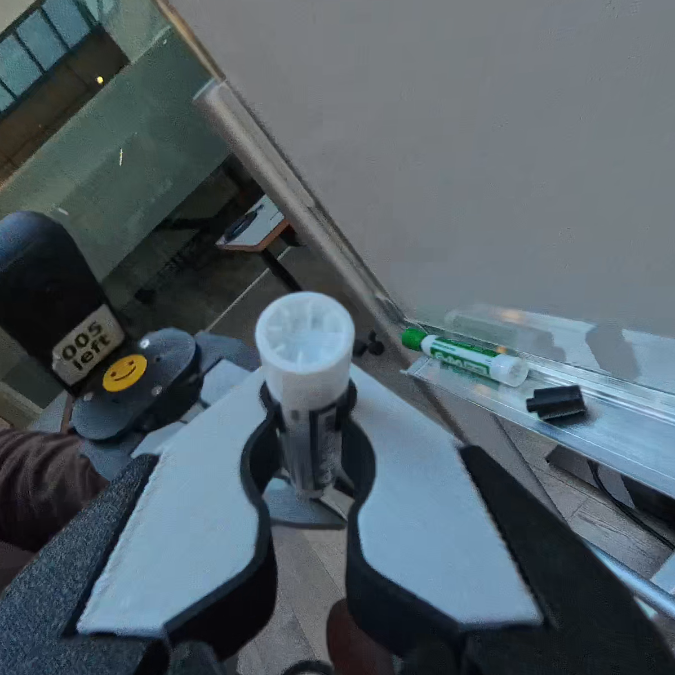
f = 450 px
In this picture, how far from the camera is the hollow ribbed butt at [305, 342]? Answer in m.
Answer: roughly 0.094 m
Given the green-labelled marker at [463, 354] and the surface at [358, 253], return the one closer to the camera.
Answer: the green-labelled marker at [463, 354]
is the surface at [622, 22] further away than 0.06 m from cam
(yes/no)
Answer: yes
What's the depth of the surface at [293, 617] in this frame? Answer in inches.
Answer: roughly 52.0 in
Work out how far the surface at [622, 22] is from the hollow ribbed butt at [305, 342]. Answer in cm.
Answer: roughly 12.2 cm
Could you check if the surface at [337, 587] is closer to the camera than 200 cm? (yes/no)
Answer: yes
